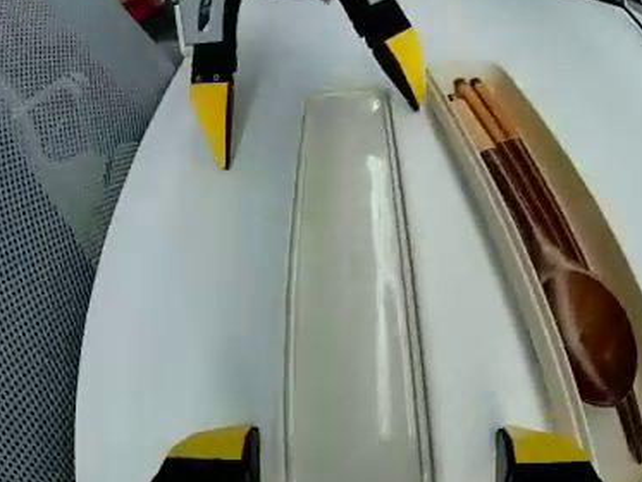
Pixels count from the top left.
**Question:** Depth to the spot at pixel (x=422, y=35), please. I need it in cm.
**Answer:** about 26.8 cm

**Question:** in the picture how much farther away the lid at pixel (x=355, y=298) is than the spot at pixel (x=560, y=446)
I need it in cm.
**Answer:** about 7.4 cm

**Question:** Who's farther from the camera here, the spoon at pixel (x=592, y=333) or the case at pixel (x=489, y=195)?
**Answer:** the case

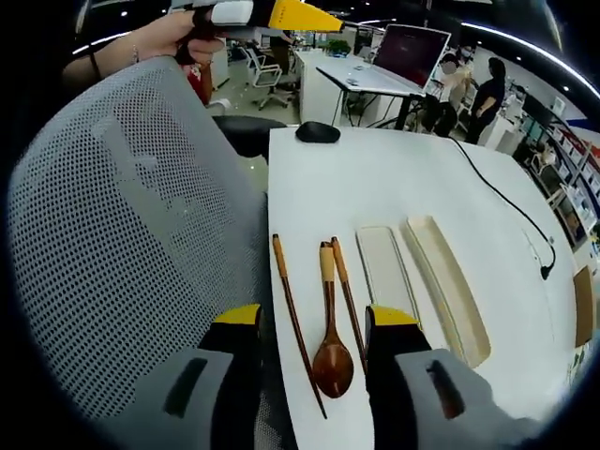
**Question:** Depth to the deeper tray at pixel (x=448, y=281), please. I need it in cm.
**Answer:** about 21.7 cm

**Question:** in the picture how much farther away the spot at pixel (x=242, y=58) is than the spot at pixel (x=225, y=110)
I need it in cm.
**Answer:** about 402.5 cm

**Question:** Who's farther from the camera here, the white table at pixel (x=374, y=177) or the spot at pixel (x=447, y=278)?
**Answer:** the white table at pixel (x=374, y=177)

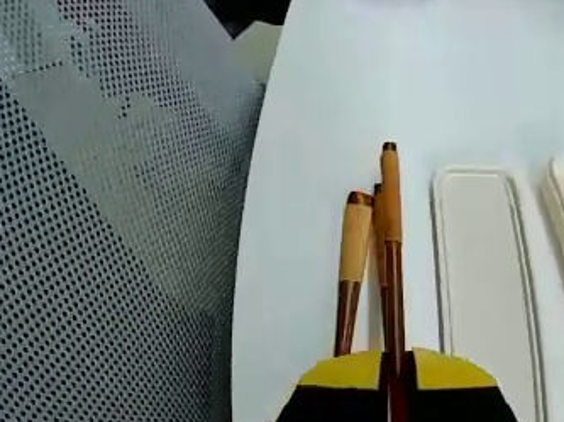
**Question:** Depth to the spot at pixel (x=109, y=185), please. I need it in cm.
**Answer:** about 16.3 cm

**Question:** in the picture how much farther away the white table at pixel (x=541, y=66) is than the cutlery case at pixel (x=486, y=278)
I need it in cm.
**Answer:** about 6.9 cm

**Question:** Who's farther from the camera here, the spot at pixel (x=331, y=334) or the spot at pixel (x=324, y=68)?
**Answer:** the spot at pixel (x=324, y=68)

